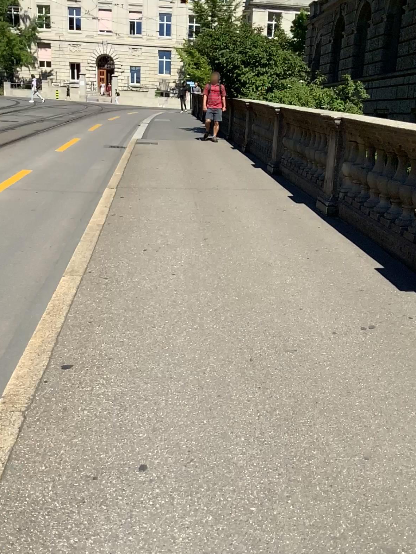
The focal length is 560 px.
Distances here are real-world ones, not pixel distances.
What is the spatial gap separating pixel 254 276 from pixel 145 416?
6.44 ft

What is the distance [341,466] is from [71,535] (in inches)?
39.6

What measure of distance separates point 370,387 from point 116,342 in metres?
1.37

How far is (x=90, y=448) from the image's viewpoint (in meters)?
2.22

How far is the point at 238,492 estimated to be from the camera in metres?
1.99

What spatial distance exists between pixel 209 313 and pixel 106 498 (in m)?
1.73

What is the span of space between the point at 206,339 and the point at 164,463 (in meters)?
1.13

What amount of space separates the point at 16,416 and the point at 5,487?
46 centimetres

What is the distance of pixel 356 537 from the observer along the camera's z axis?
1792 millimetres

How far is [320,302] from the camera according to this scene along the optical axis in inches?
148

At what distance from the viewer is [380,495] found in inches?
77.7

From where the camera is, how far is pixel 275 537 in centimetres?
180

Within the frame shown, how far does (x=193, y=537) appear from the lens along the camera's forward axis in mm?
1791

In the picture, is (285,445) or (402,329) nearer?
(285,445)

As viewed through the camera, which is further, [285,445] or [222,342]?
[222,342]

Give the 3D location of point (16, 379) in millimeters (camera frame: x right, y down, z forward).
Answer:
(-916, 492, 2710)

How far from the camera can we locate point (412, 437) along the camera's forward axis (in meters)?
2.30

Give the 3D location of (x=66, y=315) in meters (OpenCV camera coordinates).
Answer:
(-0.86, 0.24, 3.46)

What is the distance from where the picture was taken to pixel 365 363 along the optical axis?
2925mm

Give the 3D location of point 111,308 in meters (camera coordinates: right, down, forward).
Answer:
(-0.61, 0.20, 3.59)
